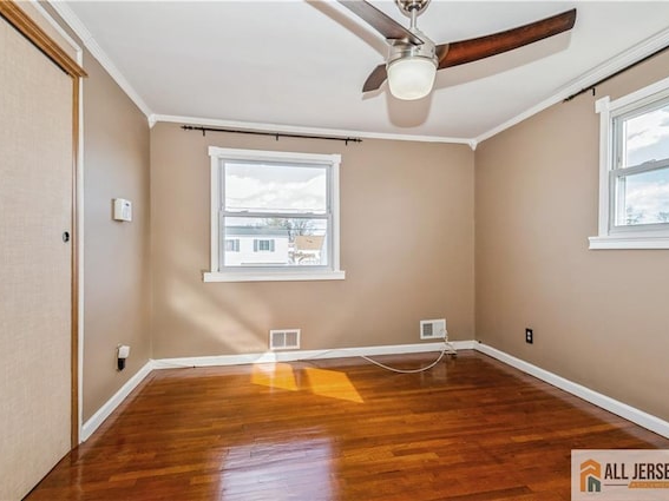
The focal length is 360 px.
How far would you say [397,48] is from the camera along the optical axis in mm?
1499

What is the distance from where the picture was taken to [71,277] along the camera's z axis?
199 cm

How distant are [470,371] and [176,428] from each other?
245 centimetres

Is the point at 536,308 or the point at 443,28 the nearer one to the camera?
the point at 443,28

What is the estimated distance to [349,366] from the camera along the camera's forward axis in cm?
346

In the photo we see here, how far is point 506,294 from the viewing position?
3.50 metres

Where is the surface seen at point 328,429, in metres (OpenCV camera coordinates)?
(-0.03, 1.12, 2.23)

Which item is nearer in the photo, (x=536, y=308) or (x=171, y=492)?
(x=171, y=492)

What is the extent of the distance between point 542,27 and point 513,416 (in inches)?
89.2

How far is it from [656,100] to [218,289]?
365 cm

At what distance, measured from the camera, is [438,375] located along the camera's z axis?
317 centimetres

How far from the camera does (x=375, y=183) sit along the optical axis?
12.6 feet

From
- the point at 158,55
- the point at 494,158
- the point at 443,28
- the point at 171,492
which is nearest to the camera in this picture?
the point at 171,492

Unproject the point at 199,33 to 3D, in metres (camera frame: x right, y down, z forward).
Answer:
(-0.78, -1.26, 2.10)

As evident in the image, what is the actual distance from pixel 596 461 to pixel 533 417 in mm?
483

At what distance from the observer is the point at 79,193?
208cm

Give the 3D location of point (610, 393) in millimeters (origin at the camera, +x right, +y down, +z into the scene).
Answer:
(1920, 991, 2422)

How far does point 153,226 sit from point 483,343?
3590 millimetres

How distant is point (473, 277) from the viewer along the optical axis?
159 inches

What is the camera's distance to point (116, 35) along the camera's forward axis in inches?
84.3

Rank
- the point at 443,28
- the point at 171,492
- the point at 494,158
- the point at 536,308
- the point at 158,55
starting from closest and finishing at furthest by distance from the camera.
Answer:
the point at 171,492
the point at 443,28
the point at 158,55
the point at 536,308
the point at 494,158

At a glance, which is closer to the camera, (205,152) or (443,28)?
(443,28)

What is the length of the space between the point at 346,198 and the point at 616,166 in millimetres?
2277
